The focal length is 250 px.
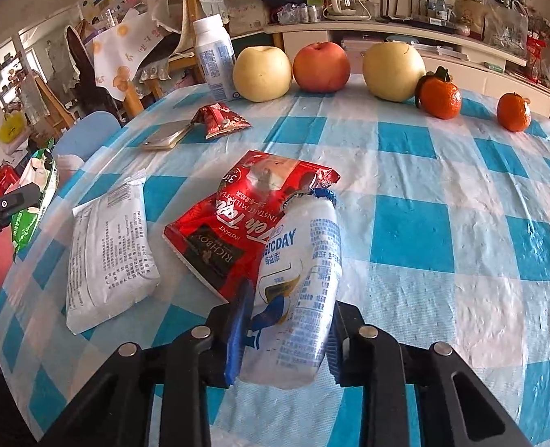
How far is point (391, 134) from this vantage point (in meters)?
0.21

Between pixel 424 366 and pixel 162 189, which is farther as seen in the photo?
pixel 162 189

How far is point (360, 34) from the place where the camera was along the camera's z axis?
96.9cm

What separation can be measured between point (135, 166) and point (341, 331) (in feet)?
0.96

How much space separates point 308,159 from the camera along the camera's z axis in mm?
208

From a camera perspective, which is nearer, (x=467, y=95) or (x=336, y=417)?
(x=336, y=417)

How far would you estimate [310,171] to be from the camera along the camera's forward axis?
164 mm

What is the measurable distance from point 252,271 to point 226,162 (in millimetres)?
131

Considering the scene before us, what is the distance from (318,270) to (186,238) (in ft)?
0.32

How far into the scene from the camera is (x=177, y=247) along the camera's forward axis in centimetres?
15.7

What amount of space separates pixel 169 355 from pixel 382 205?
0.508 ft

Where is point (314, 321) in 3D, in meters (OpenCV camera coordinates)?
(0.013, 0.034, 0.081)

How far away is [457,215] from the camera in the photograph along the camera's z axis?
143 millimetres

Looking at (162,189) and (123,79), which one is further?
(123,79)

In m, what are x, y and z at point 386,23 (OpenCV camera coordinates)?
(0.560, -1.032, 0.877)

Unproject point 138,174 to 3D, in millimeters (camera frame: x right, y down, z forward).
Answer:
(-143, -51, 231)

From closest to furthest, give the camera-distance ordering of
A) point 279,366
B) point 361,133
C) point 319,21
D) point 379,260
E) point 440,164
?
1. point 279,366
2. point 379,260
3. point 440,164
4. point 361,133
5. point 319,21

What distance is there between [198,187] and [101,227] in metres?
0.09

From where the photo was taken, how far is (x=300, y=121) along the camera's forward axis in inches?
10.07

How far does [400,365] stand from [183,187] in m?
0.21

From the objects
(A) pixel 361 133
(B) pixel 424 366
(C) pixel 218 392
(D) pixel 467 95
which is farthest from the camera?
(D) pixel 467 95

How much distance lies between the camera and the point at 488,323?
0.09 m

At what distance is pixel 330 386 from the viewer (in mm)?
99
